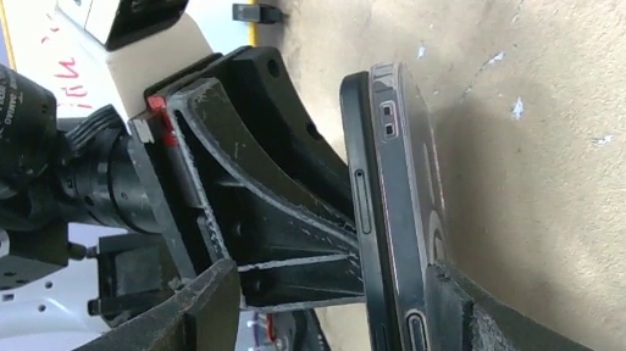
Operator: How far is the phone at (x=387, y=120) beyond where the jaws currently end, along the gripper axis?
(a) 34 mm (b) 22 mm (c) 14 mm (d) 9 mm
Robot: a
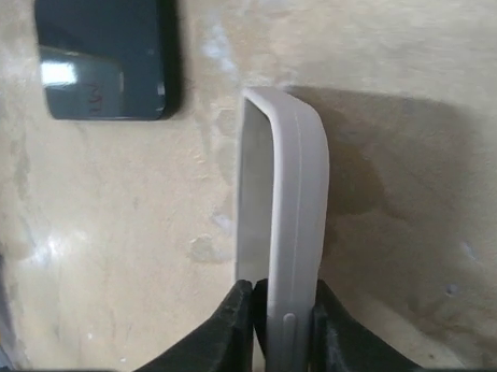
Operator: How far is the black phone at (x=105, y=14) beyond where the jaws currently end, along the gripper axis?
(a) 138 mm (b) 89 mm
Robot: a
